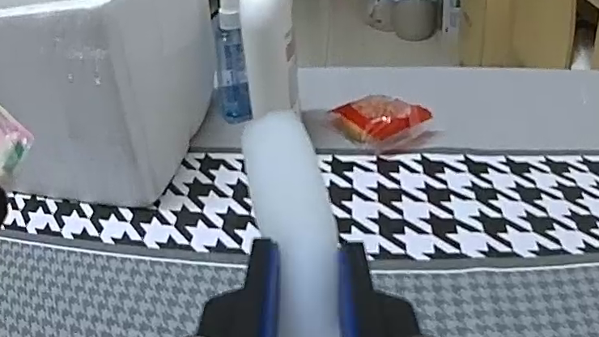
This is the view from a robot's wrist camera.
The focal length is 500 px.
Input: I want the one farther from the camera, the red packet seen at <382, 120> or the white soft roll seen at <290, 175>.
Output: red packet
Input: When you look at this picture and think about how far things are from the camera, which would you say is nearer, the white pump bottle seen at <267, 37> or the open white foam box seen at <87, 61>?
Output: open white foam box
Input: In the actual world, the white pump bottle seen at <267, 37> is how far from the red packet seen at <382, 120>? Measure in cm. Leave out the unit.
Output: 12.0
